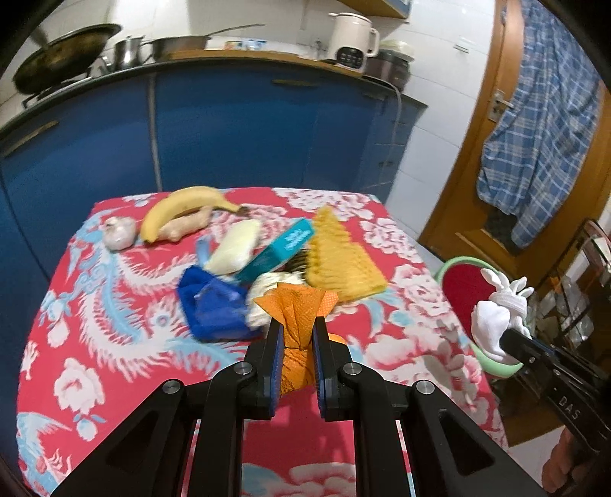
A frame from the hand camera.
wondering how long the teal box is
Roughly is fine.
3 in
Please identify which of the knotted orange cloth @ (x=293, y=306) and the teal box is nearest the camera.
the knotted orange cloth
